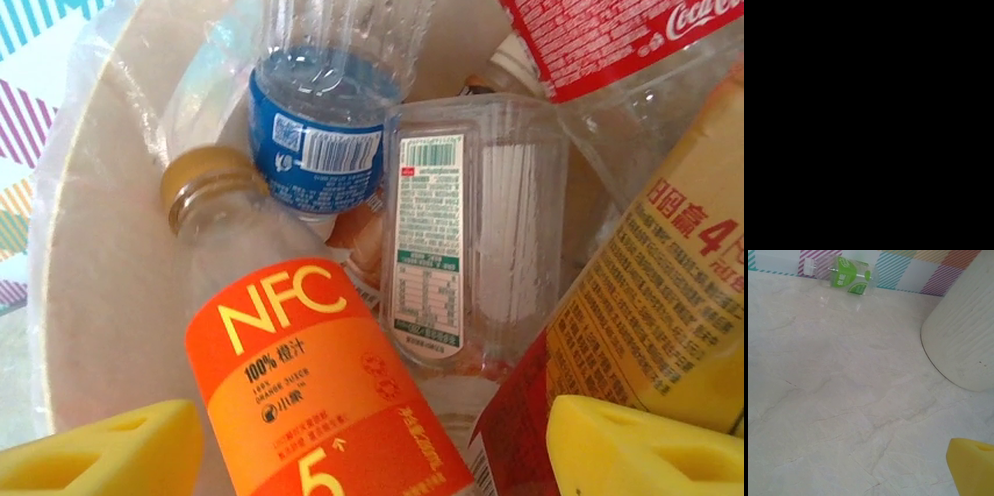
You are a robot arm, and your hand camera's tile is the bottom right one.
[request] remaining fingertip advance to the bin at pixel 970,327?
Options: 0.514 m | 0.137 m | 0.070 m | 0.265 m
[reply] 0.265 m
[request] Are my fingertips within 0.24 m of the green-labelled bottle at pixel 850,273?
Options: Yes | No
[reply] No
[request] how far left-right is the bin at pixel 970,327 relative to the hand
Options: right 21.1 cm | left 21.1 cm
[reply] right 21.1 cm
